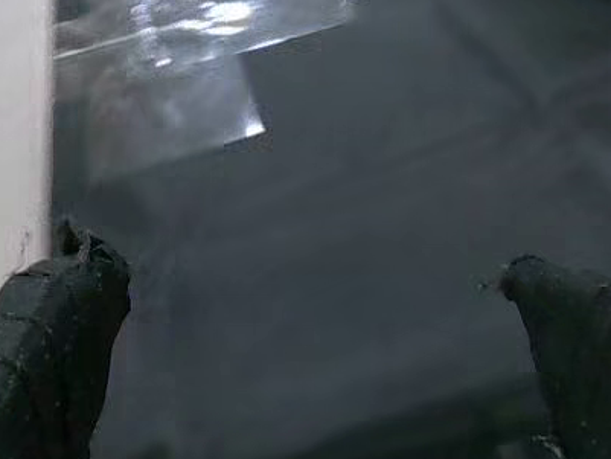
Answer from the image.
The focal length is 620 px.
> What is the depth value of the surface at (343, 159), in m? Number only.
0.203
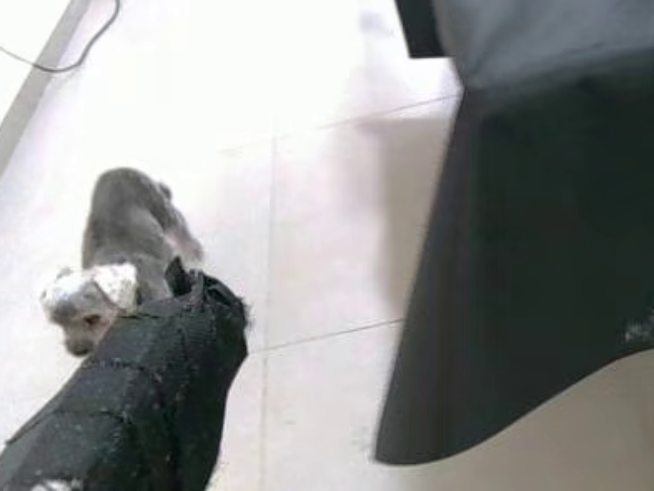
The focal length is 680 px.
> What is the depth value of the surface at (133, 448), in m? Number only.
0.071
